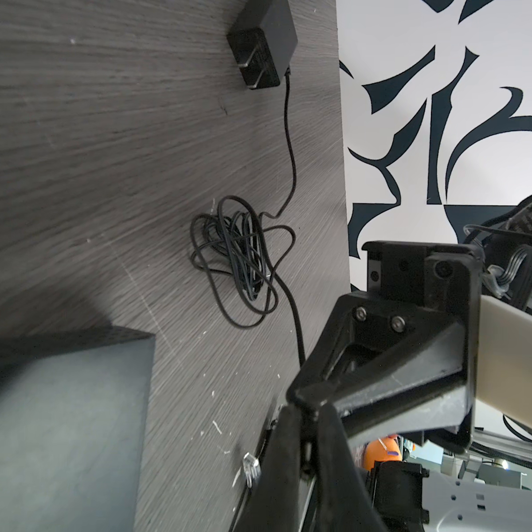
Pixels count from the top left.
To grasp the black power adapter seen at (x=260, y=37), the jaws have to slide left.
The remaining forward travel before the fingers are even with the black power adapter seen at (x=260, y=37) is 157 mm.
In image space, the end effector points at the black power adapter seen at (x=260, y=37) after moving up.
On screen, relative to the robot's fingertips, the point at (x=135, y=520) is lower.
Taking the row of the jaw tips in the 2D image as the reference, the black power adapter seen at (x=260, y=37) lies above it.
